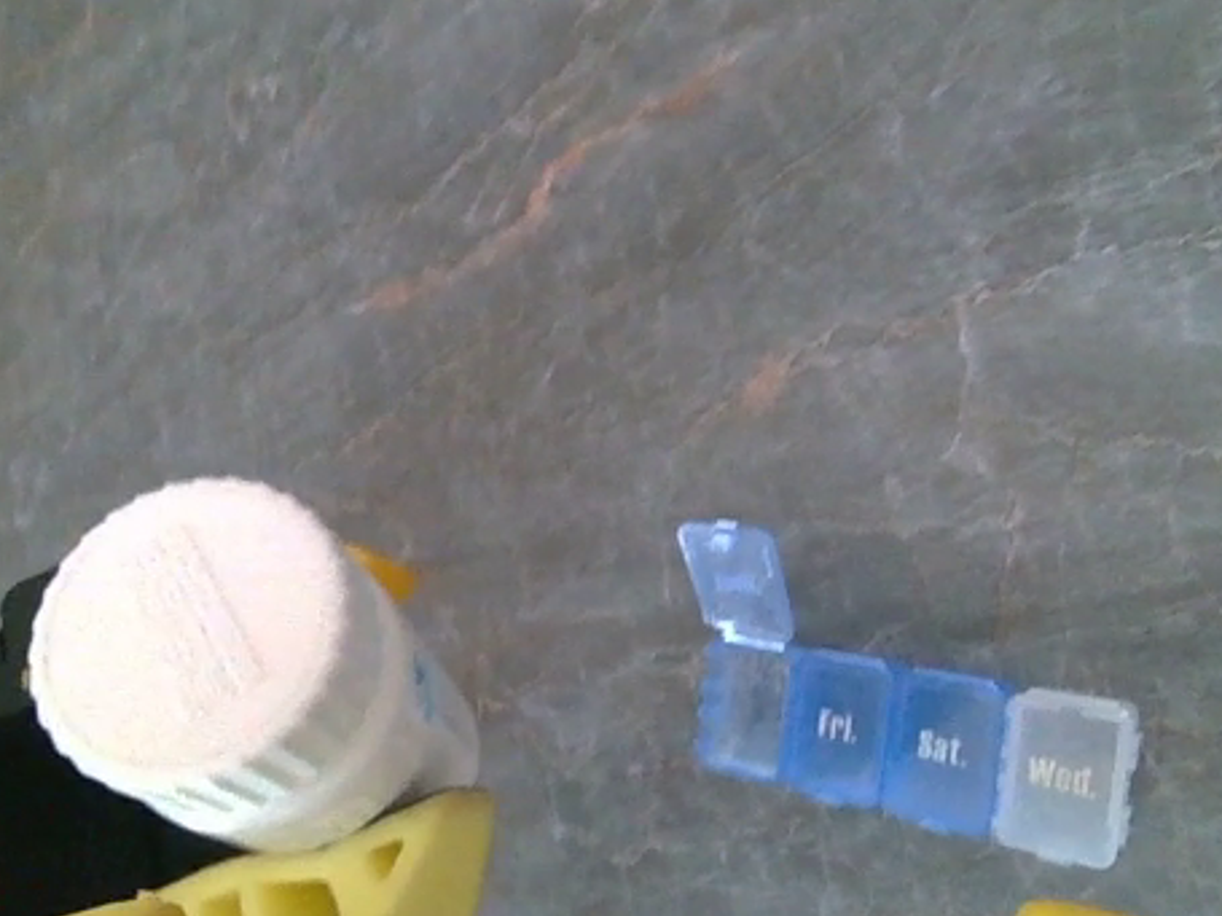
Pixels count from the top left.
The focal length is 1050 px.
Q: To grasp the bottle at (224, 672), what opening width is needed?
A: Approximately 4.0 centimetres.
